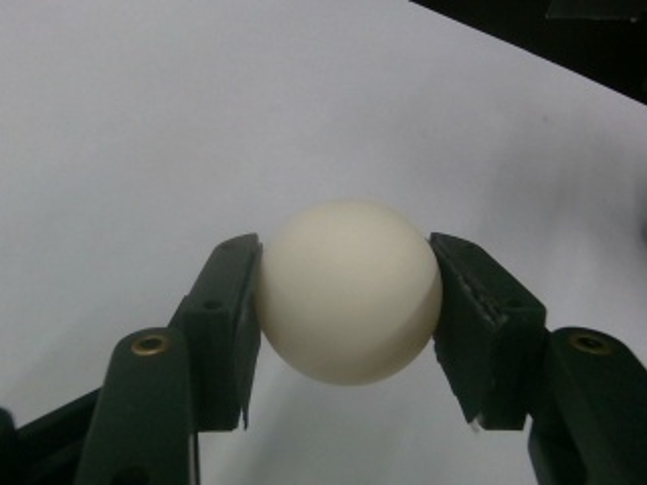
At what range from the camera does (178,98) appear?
23.7cm

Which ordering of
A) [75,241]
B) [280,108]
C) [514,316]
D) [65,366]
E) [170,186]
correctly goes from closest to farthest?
[514,316]
[65,366]
[75,241]
[170,186]
[280,108]

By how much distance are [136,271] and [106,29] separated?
177mm

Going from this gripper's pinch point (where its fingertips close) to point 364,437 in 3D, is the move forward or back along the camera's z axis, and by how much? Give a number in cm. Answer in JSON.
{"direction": "forward", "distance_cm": 4.0}

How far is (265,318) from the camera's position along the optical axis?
81mm

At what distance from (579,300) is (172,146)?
8.31 inches

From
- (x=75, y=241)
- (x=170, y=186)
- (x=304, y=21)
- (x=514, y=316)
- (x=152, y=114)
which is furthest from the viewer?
(x=304, y=21)

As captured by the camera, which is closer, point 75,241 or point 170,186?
point 75,241

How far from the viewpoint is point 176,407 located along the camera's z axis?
53 mm

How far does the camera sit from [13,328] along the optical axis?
0.481 ft

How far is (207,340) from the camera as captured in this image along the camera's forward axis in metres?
0.065

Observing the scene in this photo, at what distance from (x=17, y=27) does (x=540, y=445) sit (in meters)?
0.313

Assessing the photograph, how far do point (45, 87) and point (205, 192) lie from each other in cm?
10.7

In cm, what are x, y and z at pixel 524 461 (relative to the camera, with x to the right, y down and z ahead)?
(7.2, 7.9, 16.1)

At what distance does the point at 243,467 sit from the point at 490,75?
30.9 cm

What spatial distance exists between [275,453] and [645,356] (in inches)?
6.82

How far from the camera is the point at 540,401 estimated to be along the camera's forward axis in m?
0.065

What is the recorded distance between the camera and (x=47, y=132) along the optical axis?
7.94 inches

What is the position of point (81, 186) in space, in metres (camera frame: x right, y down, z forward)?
(-0.107, -0.025, 0.188)

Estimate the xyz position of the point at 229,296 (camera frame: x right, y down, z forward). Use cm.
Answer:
(-1.5, 0.8, 6.9)

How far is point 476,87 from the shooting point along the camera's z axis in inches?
12.29

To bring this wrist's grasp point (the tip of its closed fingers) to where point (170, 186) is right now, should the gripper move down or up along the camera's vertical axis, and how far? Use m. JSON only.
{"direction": "up", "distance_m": 0.033}

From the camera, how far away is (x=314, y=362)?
7.5 cm

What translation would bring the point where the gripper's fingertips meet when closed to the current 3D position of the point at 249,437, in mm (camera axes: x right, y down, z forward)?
(-28, 57, 31)

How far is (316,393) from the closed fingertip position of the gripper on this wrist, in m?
0.065

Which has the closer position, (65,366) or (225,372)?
(225,372)

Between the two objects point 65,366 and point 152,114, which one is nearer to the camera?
point 65,366
